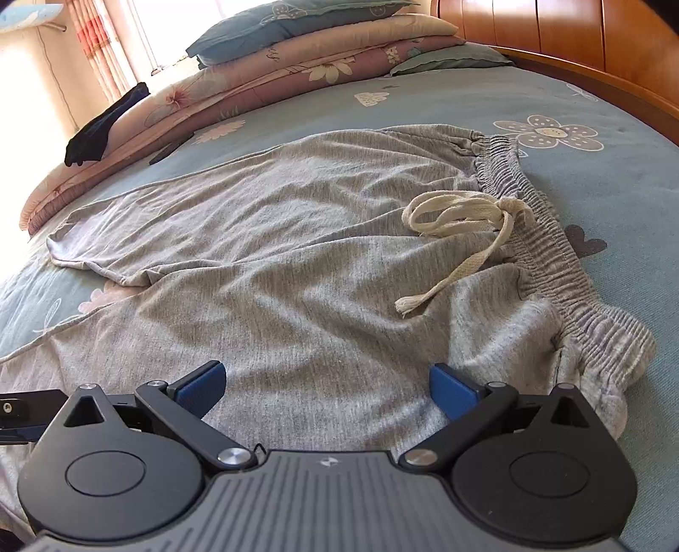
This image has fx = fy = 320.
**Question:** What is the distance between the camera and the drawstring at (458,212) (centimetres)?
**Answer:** 17 centimetres

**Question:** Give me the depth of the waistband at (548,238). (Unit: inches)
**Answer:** 6 inches

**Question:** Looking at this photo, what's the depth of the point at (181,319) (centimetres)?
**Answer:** 22 centimetres

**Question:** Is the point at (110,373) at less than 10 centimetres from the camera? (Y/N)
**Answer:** N

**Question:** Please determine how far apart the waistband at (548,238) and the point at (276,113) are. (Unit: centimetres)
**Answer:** 68 centimetres

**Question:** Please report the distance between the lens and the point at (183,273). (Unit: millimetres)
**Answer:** 239 millimetres

